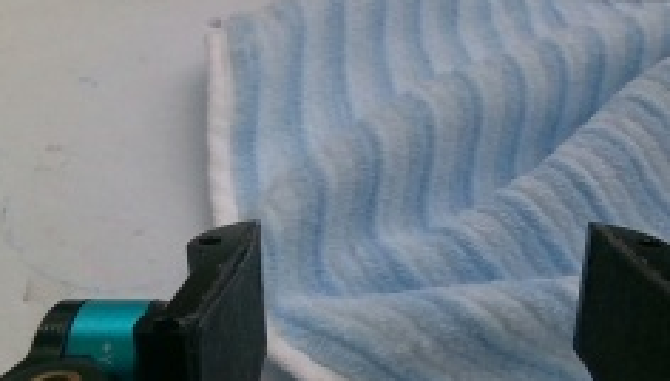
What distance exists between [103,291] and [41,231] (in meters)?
0.028

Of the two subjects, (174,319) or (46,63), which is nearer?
(174,319)

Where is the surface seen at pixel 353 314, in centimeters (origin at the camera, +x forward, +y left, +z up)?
(14.6, -0.5, -3.0)

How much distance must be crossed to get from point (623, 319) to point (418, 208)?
0.323 ft

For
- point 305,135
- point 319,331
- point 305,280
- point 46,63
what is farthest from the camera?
point 46,63

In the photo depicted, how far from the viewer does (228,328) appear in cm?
8.1

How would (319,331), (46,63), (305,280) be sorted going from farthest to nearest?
(46,63) → (305,280) → (319,331)

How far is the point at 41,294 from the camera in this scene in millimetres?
158

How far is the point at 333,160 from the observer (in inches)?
7.12

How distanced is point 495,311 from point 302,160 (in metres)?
0.074

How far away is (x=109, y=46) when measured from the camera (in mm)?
236

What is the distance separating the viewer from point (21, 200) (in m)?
0.179

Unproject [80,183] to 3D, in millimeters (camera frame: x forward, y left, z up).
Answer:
(186, 75, 2)

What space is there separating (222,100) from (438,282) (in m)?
0.096

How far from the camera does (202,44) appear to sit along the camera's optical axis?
0.802ft

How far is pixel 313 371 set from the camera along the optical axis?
0.472ft

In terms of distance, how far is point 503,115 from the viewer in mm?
201

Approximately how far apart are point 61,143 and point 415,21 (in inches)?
5.59

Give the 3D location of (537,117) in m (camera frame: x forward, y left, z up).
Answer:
(0.206, -0.068, 0.024)

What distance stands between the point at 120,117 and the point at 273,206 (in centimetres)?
7.1

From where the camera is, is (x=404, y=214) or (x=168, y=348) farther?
(x=404, y=214)

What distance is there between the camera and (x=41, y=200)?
0.589 feet

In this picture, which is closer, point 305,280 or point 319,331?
point 319,331
